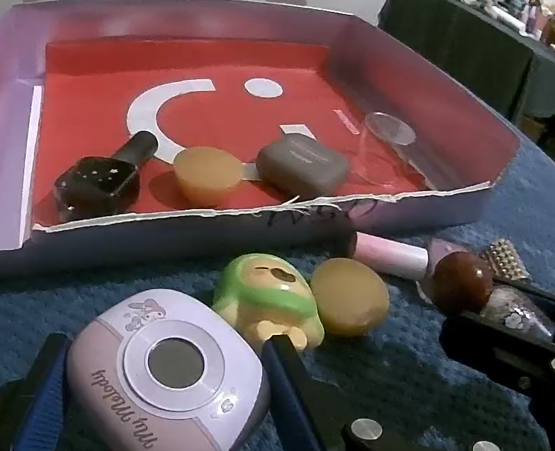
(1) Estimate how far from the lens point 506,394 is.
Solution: 7.2 inches
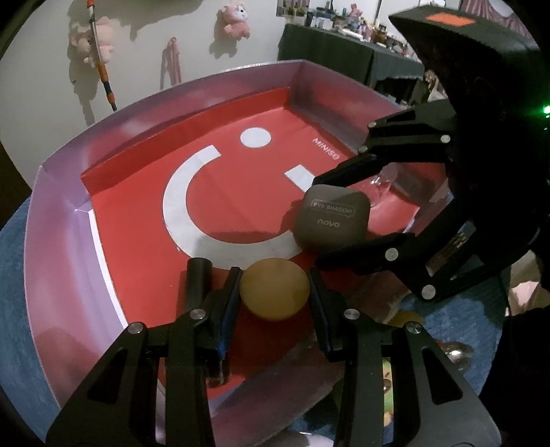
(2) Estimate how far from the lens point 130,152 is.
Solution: 6.1 inches
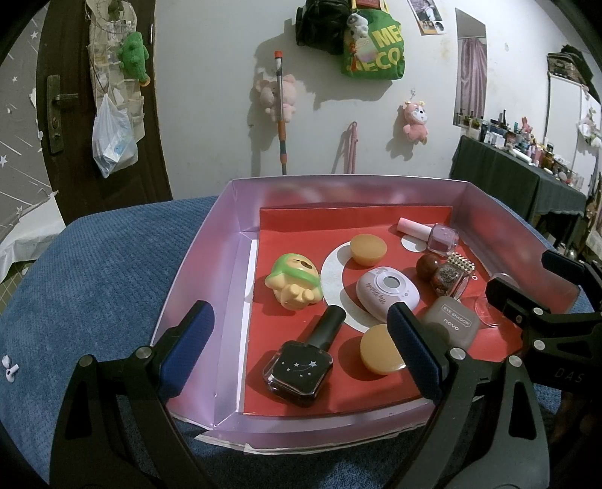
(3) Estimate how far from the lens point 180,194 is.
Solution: 50.2 inches
